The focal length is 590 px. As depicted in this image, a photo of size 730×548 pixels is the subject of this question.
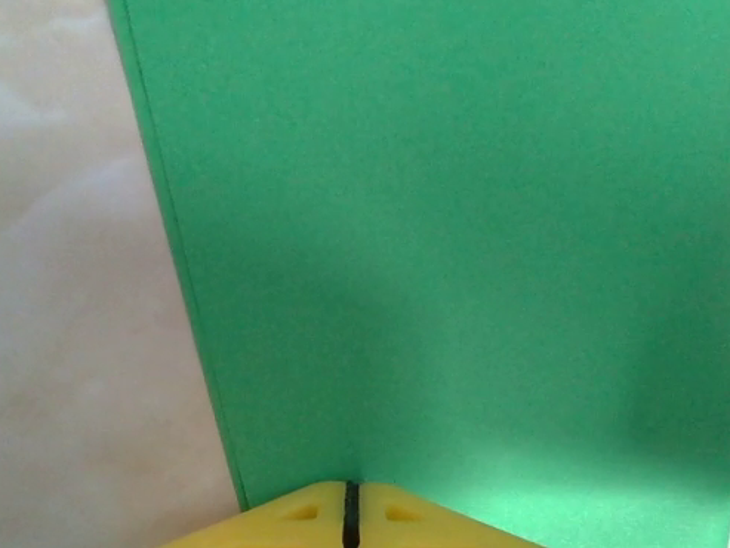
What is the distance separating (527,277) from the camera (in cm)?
9.7

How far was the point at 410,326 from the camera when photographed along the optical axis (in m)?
0.09

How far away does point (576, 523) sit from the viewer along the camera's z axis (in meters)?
0.12

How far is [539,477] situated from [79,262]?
3.54 inches

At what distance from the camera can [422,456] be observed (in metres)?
0.10

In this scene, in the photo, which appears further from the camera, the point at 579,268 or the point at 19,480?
the point at 579,268

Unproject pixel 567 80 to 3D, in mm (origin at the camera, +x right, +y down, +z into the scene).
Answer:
(31, -30, 91)

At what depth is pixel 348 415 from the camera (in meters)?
0.09

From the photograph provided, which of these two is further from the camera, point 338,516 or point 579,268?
point 579,268

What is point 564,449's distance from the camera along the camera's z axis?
112 millimetres

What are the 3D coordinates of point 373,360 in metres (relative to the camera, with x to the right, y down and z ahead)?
(0.001, 0.013, 0.088)

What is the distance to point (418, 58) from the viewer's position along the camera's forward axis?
79mm

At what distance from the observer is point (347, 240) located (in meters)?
0.08

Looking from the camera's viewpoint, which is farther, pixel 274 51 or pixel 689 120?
pixel 689 120

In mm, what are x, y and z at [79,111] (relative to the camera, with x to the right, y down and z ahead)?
(-30, -17, 60)

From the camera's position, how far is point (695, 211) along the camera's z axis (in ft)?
0.38

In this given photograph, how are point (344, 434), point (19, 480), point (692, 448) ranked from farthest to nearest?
point (692, 448) → point (344, 434) → point (19, 480)

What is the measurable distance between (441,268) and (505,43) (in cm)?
3.3

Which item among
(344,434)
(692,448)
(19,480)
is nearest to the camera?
(19,480)

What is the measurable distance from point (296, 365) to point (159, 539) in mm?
30
